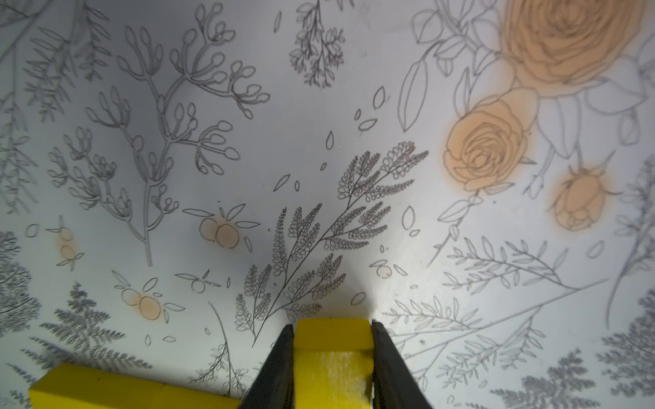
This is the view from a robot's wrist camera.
L/R of the short yellow block located at (73, 387) w.r.t. gripper	Left.
fingertips to the small yellow block located at (333, 344)	1.2 cm.
